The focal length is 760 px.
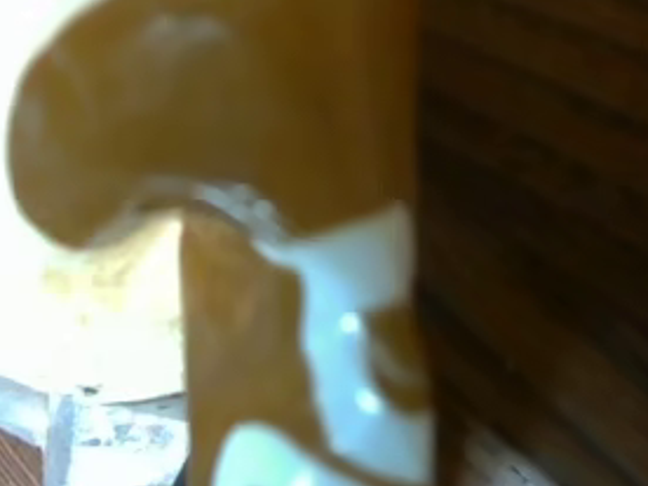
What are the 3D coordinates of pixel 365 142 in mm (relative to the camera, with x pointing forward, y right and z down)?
(74, 4, -10)

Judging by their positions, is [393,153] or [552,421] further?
[552,421]

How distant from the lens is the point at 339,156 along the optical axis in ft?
0.24

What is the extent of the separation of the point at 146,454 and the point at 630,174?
85mm

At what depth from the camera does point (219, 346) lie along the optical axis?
0.08m

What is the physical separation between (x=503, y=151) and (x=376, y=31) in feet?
0.10

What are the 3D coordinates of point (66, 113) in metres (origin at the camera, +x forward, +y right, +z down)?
(0.075, -0.026, -0.013)

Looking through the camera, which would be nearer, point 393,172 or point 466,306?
point 393,172

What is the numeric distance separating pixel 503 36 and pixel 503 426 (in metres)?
0.05

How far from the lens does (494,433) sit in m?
0.11

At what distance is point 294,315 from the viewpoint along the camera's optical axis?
75 mm

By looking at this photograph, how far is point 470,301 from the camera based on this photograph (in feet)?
0.35

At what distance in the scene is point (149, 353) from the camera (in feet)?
0.34

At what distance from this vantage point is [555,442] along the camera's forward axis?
0.338 ft

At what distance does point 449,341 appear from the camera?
109 millimetres

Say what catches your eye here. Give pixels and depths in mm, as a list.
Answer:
- bag (151, 102): 72 mm

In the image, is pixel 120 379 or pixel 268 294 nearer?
pixel 268 294

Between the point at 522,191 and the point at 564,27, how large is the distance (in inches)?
0.82
